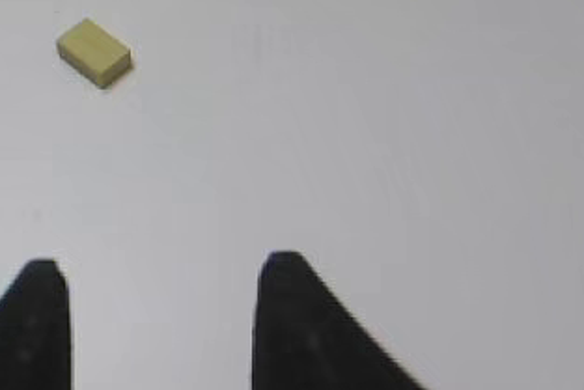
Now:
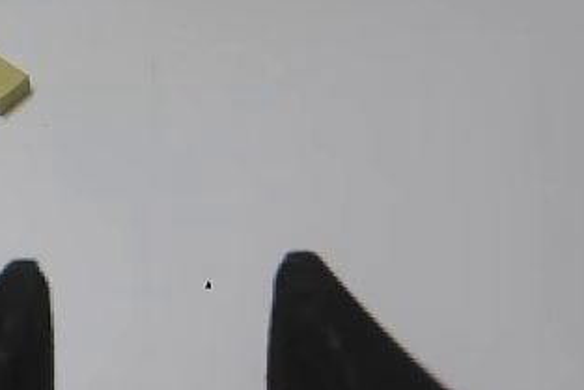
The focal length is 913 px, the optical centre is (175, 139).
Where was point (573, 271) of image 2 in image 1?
out of view
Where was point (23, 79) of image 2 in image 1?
[125, 53]
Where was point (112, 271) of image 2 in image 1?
[203, 253]
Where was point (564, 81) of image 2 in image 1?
out of view
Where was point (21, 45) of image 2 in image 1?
[125, 19]
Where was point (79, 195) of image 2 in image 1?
[173, 173]
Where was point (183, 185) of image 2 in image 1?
[279, 170]
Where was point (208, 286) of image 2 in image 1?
hidden
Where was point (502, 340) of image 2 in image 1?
out of view
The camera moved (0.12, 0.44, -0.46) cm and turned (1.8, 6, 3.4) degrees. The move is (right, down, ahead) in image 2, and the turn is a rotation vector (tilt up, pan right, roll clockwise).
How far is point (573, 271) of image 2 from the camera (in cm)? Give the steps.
Same point in image 1: out of view, so can't triangulate
Estimated depth ≈ 37.2 cm
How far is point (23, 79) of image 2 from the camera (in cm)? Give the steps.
Same point in image 1: (125, 53)
Lens distortion: small
With the camera's turn undone = (125, 53) rotated by (-1.8, -6, -3.4) degrees = (24, 87)
Disparity in y = 87 − 79 = 8 px, too small to triangulate
Estimated depth ≈ 41.6 cm
